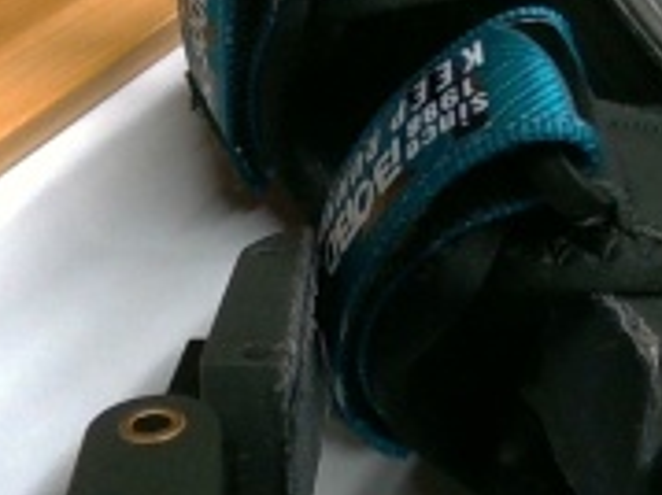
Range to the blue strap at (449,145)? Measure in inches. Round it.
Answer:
Around 3 inches
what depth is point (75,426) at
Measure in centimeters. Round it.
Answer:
Around 14 centimeters
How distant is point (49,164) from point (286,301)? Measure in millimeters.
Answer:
Around 107 millimeters
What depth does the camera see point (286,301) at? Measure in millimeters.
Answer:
Around 86 millimeters
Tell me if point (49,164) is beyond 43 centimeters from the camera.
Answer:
No
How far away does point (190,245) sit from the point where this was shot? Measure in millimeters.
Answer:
Around 169 millimeters
